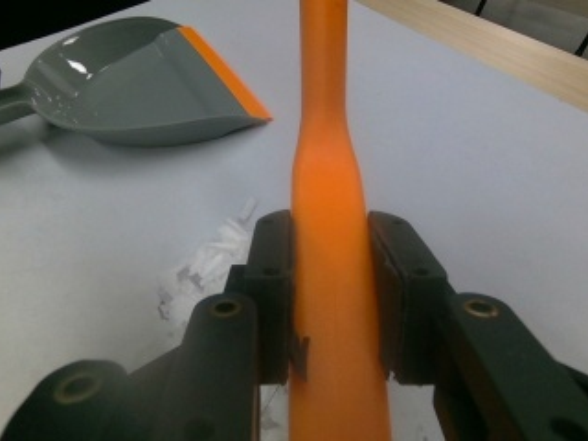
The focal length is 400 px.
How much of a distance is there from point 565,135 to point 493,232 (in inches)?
4.15

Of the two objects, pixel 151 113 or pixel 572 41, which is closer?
pixel 151 113

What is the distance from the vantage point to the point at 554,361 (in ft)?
0.181

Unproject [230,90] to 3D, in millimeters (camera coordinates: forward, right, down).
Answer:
(317, -50, -103)

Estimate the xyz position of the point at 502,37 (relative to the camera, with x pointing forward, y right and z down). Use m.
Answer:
(0.383, 0.202, -0.177)

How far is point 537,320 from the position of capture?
189mm

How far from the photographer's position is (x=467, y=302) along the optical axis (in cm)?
7.0

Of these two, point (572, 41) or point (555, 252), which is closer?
point (555, 252)

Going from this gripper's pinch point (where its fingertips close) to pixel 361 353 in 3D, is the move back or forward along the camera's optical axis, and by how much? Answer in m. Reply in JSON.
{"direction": "back", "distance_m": 0.033}

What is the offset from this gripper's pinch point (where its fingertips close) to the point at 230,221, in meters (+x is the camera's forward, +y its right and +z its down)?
(0.127, -0.047, -0.006)

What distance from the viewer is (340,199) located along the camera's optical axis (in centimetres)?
9.7

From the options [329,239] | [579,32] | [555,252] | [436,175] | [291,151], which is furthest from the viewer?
[579,32]

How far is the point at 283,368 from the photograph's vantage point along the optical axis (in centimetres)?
7.9

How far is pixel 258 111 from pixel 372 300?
240mm

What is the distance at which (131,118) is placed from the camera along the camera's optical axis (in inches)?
12.19

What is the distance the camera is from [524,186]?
9.45 inches

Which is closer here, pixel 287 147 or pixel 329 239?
pixel 329 239

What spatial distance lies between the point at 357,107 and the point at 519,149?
11.4 centimetres

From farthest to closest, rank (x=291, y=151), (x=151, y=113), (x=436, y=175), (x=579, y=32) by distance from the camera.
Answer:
(x=579, y=32) > (x=151, y=113) > (x=291, y=151) > (x=436, y=175)

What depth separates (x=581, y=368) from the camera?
0.571 feet

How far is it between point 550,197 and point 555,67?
0.185 m

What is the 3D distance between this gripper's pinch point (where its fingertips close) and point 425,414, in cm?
10.3

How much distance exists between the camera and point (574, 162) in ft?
0.819

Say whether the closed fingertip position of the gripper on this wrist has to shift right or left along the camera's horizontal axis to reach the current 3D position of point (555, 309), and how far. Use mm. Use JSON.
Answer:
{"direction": "right", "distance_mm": 118}

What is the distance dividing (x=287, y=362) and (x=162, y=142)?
0.772 feet

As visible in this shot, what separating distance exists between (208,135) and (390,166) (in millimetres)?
128

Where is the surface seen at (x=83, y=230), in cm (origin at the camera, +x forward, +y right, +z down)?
(24.5, -12.9, 0.6)
